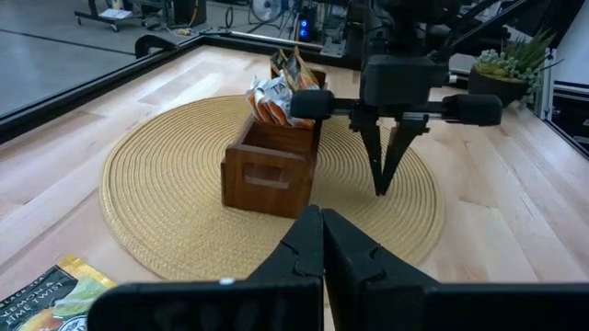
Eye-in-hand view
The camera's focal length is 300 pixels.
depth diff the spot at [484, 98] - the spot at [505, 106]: -30.4 centimeters
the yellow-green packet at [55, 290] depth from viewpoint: 19.9 centimeters
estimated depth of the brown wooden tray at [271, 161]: 25.1 centimeters
